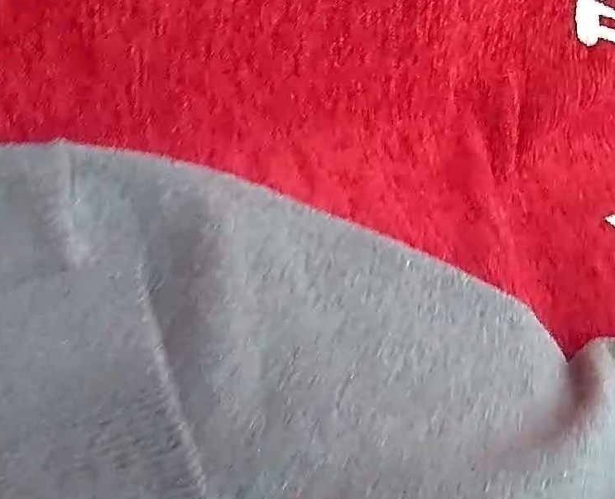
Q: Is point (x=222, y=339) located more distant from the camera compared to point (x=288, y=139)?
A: No.
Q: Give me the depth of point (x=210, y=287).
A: Approximately 18.8 cm.
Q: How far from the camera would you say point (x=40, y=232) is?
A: Approximately 18.3 cm.
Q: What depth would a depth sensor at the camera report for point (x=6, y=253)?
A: I'd estimate 17.5 cm.
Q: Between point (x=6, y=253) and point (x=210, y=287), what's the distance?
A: It comes to 8.2 cm.
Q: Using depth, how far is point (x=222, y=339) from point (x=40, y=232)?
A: Roughly 8.5 cm.
